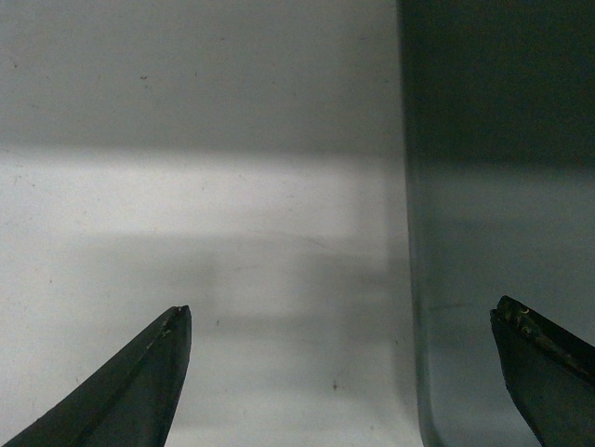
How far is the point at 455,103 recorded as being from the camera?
154 millimetres

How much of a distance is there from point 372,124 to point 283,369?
0.10 m

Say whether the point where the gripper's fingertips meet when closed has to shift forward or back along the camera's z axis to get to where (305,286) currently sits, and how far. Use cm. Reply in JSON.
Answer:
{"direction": "forward", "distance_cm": 4.0}

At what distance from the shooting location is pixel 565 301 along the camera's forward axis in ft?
0.42

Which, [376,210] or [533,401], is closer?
[533,401]

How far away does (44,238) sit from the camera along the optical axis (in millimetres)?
142

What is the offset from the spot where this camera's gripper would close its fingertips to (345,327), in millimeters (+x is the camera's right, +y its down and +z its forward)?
(5, 13, 36)

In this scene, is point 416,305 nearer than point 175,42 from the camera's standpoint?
Yes

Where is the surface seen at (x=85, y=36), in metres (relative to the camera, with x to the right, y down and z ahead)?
(-0.098, -0.086, 0.166)

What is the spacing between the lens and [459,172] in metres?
0.15

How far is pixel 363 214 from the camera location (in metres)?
0.15

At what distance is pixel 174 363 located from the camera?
0.09 meters

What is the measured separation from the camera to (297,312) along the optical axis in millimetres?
137

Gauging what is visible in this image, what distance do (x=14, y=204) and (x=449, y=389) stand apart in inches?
6.91

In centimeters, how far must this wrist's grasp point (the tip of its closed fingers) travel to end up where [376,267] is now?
4.7

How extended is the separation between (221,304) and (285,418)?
0.04 metres

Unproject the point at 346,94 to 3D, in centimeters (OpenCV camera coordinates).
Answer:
(1.7, -5.8, 16.2)

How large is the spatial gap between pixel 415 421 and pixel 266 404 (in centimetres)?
5.1

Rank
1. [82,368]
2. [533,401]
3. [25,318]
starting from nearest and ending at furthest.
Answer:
[533,401] → [82,368] → [25,318]

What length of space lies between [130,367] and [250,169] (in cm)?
9.4

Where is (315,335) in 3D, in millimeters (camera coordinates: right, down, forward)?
(3, 38, 136)

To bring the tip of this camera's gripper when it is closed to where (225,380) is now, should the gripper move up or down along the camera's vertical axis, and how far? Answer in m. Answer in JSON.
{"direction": "down", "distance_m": 0.030}

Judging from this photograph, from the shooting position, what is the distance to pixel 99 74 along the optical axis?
0.16 metres

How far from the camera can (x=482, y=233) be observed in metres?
0.14

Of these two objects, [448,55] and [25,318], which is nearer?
[25,318]

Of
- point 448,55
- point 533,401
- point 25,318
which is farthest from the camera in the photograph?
point 448,55

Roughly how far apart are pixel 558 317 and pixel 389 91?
10.7cm
